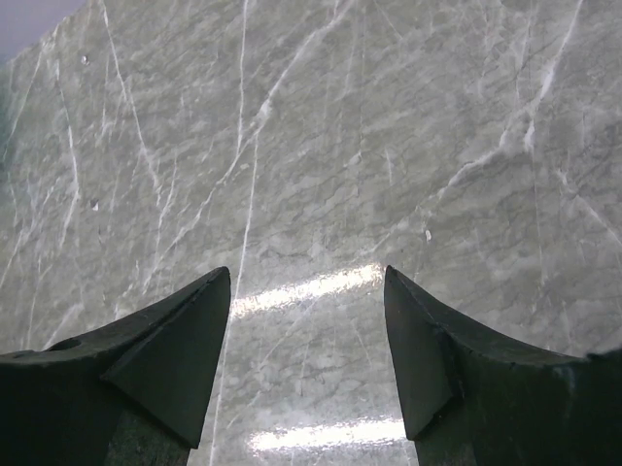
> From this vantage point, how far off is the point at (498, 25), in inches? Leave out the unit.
10.7
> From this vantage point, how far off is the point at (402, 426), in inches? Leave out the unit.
10.2
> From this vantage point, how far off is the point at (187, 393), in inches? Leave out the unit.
4.1
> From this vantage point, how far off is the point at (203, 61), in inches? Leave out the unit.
15.3
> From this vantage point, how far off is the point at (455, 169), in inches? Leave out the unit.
10.6
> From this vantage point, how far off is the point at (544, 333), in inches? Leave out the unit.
9.2
